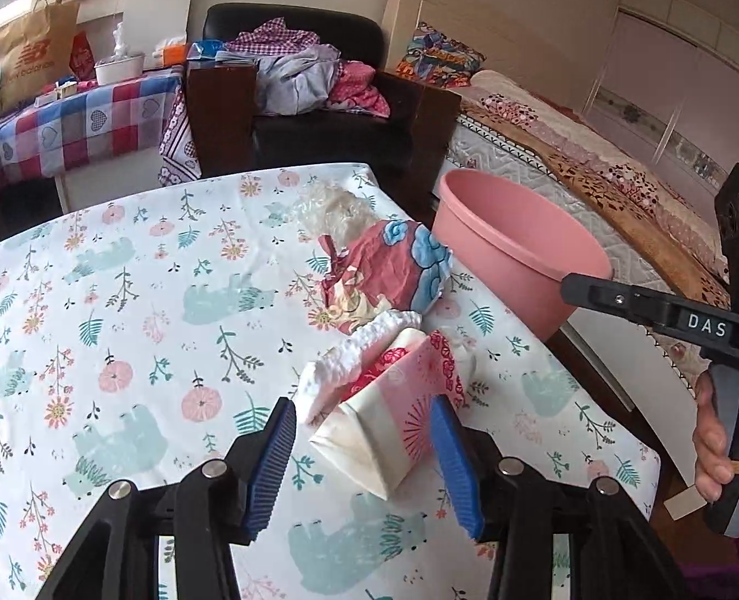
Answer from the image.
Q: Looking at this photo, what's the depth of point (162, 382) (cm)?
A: 15.8 cm
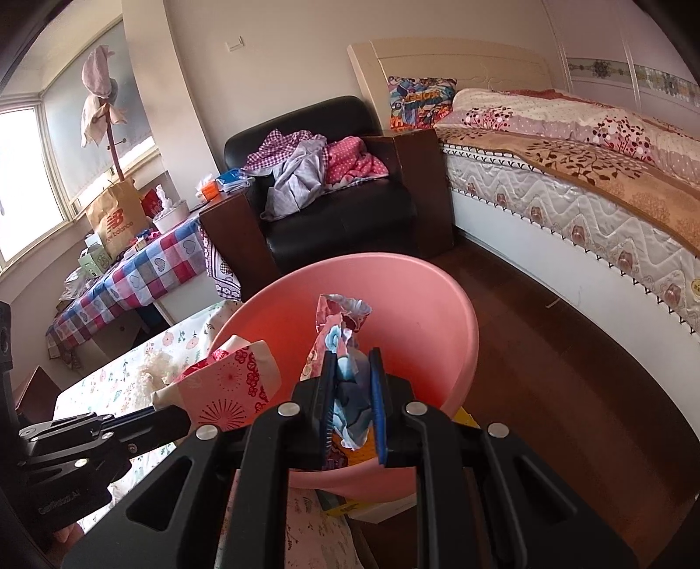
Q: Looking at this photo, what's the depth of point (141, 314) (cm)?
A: 138.3 cm
